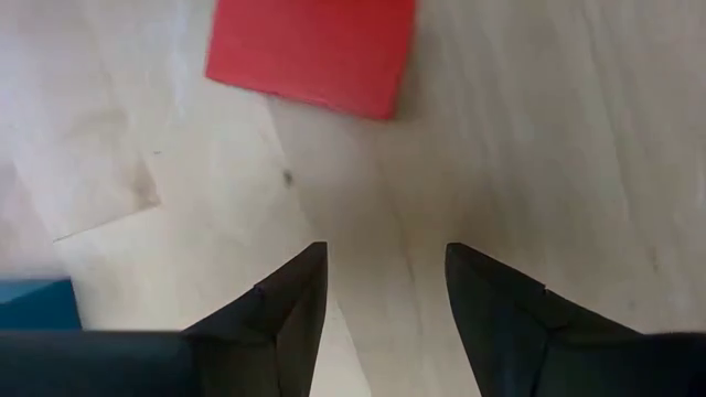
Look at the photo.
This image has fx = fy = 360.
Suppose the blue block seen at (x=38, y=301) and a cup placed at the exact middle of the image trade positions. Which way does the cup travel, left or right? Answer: left
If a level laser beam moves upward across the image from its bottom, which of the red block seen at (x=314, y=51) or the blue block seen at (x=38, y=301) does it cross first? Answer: the blue block
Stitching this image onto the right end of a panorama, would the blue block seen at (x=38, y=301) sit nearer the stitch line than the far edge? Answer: yes
